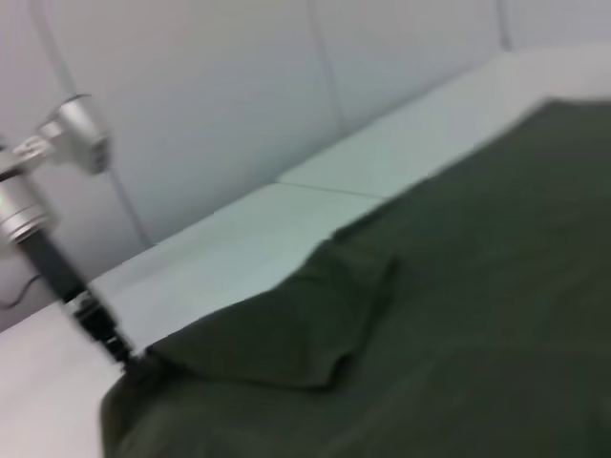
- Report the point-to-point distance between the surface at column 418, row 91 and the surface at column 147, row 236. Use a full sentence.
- A string stretched from the surface at column 418, row 91 to the surface at column 147, row 236 would measure 0.571 m.
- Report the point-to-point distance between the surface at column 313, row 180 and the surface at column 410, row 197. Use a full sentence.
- A string stretched from the surface at column 313, row 180 to the surface at column 410, row 197 would measure 0.218 m.
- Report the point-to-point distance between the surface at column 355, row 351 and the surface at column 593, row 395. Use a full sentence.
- A string stretched from the surface at column 355, row 351 to the surface at column 593, row 395 would measure 0.171 m.
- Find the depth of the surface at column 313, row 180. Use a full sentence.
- Seen from the camera, the surface at column 313, row 180 lies at a depth of 0.863 m.
